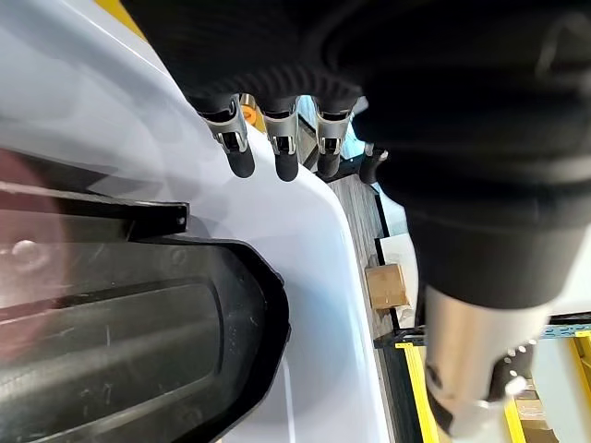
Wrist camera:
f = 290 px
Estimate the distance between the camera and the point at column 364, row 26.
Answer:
5.1 cm
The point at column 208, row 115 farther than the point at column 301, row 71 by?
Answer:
5.0 cm
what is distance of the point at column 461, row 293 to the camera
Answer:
6.3 cm
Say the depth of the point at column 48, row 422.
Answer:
13.6 cm
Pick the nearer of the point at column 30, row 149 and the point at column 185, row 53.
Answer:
The point at column 185, row 53
